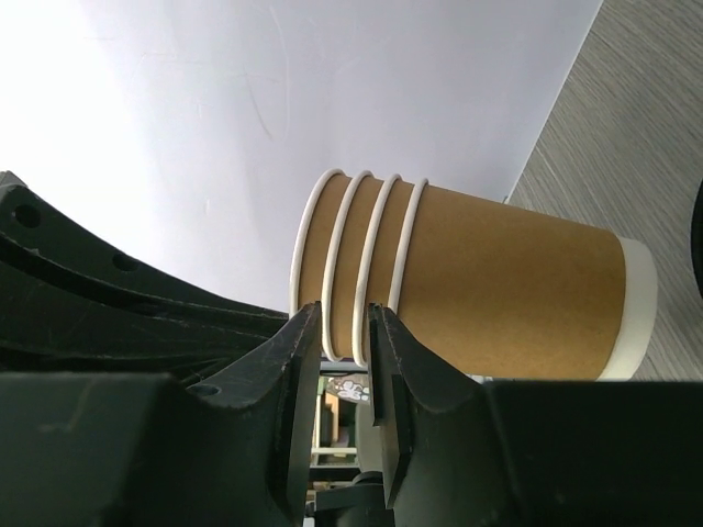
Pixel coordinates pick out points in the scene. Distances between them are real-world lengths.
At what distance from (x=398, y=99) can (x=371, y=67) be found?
38 mm

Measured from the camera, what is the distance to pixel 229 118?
390 mm

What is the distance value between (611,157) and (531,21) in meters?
0.16

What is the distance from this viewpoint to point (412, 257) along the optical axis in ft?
0.51

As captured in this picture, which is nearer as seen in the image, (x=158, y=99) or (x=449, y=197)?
(x=449, y=197)

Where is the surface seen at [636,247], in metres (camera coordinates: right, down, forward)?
(0.108, -0.006, 0.162)

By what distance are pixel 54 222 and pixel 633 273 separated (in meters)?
0.20

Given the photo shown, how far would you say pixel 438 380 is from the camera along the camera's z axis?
8.1 cm

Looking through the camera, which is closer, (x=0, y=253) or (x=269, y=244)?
(x=0, y=253)

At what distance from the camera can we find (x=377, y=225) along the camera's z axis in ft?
0.51

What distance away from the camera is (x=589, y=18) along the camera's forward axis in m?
0.26

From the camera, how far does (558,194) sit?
289 mm

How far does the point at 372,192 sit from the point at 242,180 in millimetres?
311

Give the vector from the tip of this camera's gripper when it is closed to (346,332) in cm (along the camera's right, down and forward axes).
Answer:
(0.0, 0.8, 1.4)

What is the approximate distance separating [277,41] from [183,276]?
33.6cm

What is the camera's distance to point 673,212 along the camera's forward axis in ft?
0.64

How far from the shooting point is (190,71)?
14.05 inches

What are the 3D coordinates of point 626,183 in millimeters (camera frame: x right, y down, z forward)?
(144, -42, 225)

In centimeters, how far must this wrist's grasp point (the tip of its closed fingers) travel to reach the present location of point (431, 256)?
3.7

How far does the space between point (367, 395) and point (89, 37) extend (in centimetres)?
63.1

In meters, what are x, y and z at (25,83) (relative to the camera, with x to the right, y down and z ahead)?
(-0.277, -0.151, 0.360)

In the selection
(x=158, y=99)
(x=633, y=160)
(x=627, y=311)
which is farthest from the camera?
(x=158, y=99)

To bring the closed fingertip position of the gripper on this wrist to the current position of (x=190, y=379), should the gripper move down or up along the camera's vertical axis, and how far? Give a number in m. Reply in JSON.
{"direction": "down", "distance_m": 0.025}

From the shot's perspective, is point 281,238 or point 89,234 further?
point 281,238

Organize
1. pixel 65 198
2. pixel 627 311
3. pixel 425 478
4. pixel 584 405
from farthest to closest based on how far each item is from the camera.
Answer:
pixel 65 198, pixel 627 311, pixel 425 478, pixel 584 405

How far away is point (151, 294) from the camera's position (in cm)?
15.5

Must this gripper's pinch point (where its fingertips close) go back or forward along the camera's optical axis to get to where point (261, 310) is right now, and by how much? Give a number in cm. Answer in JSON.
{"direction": "forward", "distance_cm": 2.4}
